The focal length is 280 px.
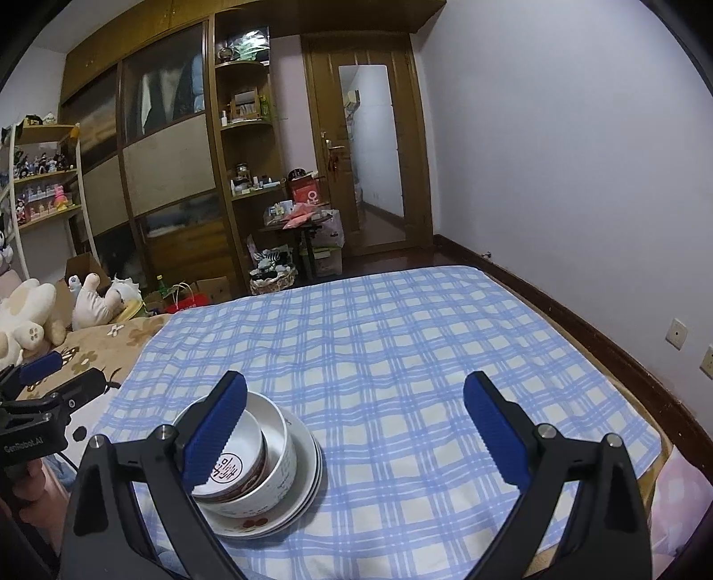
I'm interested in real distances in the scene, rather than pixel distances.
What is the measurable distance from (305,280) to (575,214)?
155.7 cm

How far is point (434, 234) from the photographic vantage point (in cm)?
236.8

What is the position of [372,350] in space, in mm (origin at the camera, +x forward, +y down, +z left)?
(439, 87, -27)

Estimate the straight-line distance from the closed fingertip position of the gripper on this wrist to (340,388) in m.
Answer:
0.259

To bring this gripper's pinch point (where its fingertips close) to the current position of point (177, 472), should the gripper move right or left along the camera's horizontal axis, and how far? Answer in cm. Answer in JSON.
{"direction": "left", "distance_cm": 4.7}

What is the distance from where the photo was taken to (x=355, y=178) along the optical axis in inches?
81.35

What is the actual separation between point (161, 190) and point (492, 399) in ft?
6.020

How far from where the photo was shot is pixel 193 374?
1.421 feet

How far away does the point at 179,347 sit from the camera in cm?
51.5

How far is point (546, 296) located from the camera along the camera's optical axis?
45.41 inches

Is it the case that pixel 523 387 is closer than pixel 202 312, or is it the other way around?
pixel 523 387

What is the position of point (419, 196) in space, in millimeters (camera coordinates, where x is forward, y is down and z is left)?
(2181, -840, -542)

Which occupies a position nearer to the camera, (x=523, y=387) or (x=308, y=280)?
(x=523, y=387)

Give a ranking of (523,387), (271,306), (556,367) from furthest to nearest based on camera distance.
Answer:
(271,306), (556,367), (523,387)

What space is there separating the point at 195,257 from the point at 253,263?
0.395 m

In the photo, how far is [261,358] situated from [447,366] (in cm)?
30.6

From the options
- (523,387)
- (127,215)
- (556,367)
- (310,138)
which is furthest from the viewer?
(310,138)

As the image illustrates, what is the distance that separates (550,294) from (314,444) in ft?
4.439

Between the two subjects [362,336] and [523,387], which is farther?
[362,336]

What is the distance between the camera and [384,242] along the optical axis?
2.351 m

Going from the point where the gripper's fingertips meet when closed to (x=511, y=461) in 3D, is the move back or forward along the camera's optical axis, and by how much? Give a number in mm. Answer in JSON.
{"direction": "back", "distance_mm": 69}

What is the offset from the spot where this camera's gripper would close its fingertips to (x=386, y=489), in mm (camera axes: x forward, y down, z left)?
(100, 160, -30)

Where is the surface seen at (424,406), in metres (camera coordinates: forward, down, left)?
(0.318, 0.138, -0.086)

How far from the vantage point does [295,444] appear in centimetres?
27.6

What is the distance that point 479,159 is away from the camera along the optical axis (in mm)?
1467

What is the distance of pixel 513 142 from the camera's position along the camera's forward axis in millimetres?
1117

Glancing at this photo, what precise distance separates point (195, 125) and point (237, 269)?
3.112 ft
